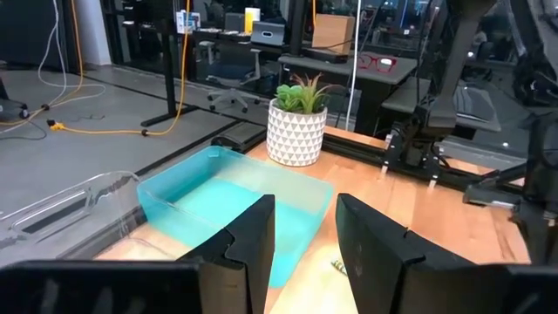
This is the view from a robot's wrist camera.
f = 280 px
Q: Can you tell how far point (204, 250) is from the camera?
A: Roughly 2.5 inches.
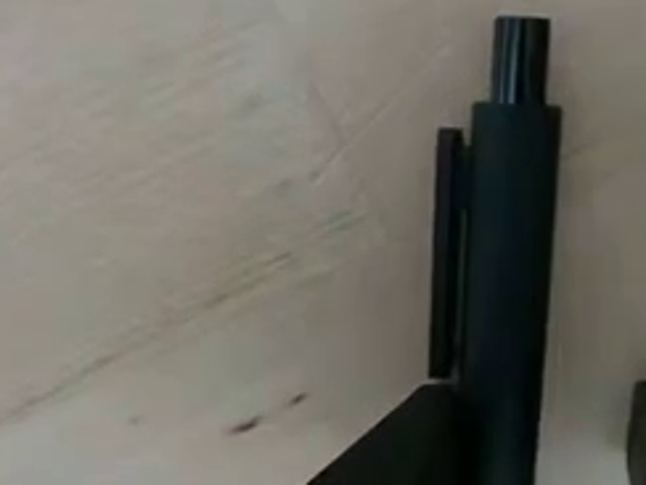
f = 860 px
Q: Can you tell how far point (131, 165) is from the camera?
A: Roughly 4.1 inches.
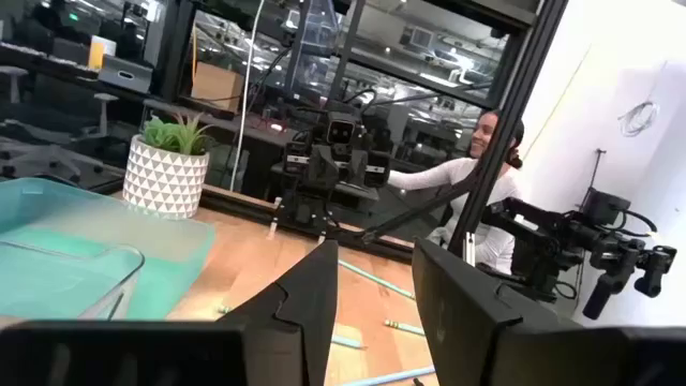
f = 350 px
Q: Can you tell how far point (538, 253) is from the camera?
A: Roughly 32.9 inches.
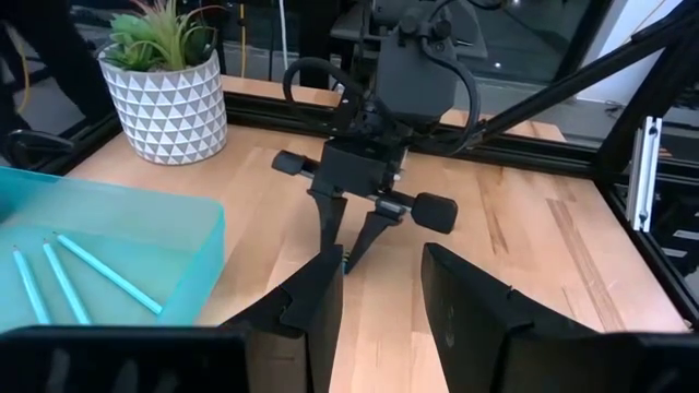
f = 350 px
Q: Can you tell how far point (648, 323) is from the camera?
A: Roughly 13.8 inches.
